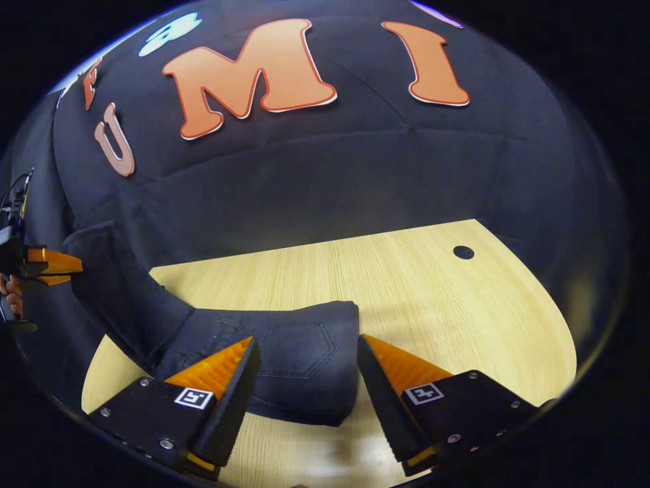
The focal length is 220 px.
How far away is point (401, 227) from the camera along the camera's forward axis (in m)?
0.51

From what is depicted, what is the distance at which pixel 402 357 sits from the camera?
107 millimetres

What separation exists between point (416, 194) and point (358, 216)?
0.15 metres

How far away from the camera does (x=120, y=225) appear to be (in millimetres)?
534

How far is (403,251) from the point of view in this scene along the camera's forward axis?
453 millimetres

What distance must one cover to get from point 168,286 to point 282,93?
0.63 metres

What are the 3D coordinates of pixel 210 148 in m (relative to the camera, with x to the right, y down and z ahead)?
(-0.241, -0.238, 0.381)

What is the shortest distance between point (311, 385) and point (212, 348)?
18.3cm

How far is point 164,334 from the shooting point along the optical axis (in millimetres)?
295

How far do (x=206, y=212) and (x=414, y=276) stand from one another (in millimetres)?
511

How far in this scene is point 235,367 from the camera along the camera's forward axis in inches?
3.79

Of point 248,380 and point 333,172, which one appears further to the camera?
point 333,172

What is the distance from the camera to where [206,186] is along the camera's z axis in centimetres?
44.4

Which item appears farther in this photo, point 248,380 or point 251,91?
point 251,91

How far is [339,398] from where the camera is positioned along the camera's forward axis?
19.3cm

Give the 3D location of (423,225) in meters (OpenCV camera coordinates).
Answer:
(0.250, -0.054, 0.509)

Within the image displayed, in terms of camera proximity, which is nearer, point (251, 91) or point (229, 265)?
point (251, 91)
